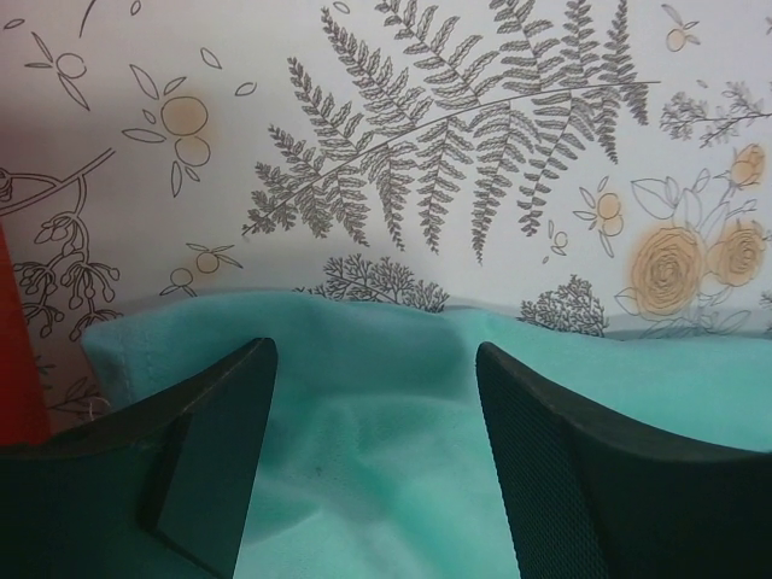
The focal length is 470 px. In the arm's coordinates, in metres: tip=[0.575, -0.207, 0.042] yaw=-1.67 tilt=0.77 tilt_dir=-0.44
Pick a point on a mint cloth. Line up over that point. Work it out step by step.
Mint cloth: pixel (376, 485)
Going straight down, the gripper lands at: (366, 345)
Error right in the picture ~ 0.005 m
Error up in the picture ~ -0.055 m
Picture right, in the arm's axes = (cos(yaw), sin(yaw)) = (cos(-1.67), sin(-1.67)) = (-0.099, -0.995)
Picture up, in the arm's axes = (-sin(yaw), cos(yaw)) = (0.995, -0.099)
Move = error right * picture right + error up * picture up = 0.005 * (-0.099, -0.995) + (-0.055) * (0.995, -0.099) = (-0.055, 0.000) m
Target = tip + move = (0.575, -0.207) + (-0.055, 0.000) = (0.520, -0.207) m
Distance to move = sqrt((-0.055)**2 + 0.000**2) = 0.055 m
Lined up already (within 0.02 m)? 0.055 >= 0.02, so no
